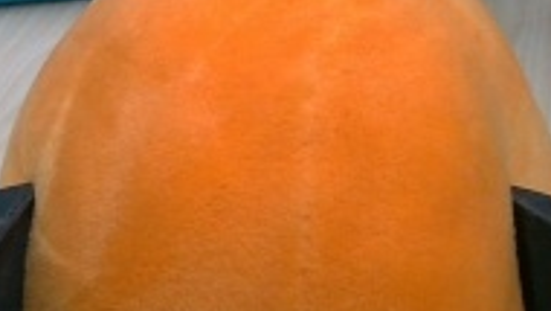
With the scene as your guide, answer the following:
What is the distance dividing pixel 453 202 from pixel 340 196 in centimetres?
1.5

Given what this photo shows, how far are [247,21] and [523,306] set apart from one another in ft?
0.165

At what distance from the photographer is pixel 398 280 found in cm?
6.8

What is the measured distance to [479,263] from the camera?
7.4 centimetres

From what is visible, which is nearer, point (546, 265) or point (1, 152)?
point (546, 265)

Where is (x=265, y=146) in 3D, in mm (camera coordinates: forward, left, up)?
(72, 1, 1)

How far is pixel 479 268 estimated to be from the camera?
0.243 feet

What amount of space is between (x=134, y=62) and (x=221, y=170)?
2.1cm

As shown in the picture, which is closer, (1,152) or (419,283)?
(419,283)

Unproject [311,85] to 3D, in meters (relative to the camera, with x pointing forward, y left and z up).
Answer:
(0.078, -0.004, 0.008)

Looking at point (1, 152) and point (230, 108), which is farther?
point (1, 152)

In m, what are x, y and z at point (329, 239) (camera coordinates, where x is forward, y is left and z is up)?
(0.068, -0.006, -0.009)

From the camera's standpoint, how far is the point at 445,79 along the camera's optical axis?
0.279 feet

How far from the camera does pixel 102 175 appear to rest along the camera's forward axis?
74 millimetres

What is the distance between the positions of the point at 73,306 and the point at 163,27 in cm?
3.8

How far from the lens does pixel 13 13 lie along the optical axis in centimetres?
30.3

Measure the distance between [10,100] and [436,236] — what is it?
229 millimetres

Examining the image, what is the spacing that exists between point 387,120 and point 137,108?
3.0 cm

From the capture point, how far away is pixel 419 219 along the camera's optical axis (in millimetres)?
73

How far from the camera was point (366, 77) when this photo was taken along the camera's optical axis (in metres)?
0.080

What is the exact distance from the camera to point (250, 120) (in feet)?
0.243
